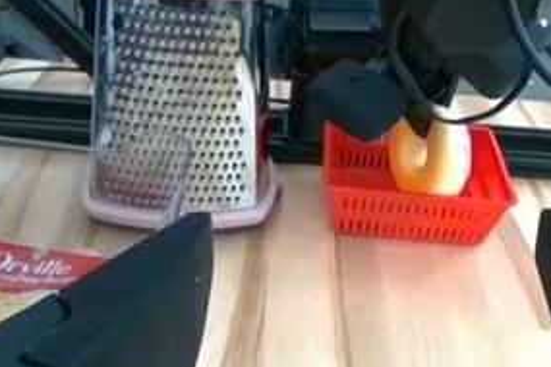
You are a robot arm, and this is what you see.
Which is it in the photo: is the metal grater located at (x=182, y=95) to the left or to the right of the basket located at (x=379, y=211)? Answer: left
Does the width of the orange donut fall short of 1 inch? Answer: No.
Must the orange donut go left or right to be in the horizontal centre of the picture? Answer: left
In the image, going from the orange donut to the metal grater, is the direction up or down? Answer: up
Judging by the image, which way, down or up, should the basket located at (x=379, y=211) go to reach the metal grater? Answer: up
